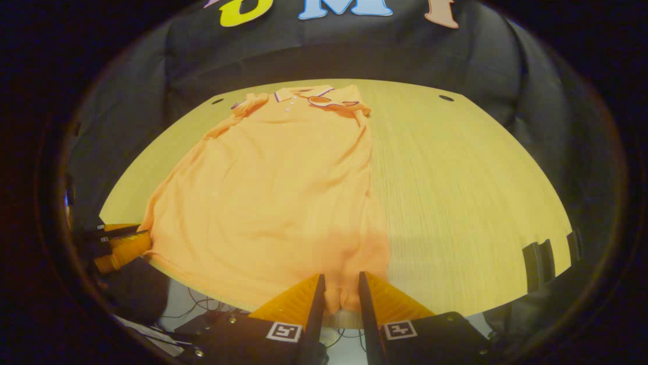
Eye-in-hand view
Operator: The spot at pixel (410,201) vs the shirt @ (270,186): is the first one nearer the camera?
Robot: yes
Operator: The spot at pixel (248,72) vs the spot at pixel (224,225): is the first one nearer the camera?
Robot: no
Operator: The spot at pixel (195,184) vs the bare table @ (467,186): is the first one nearer the camera?
Robot: no
Operator: The spot at pixel (249,200) vs the spot at pixel (305,151): is the first one nearer the camera?
Robot: yes
Operator: What's the range from the camera to the spot at pixel (394,193)? A rough figure will do.
Robot: Around 7 inches.
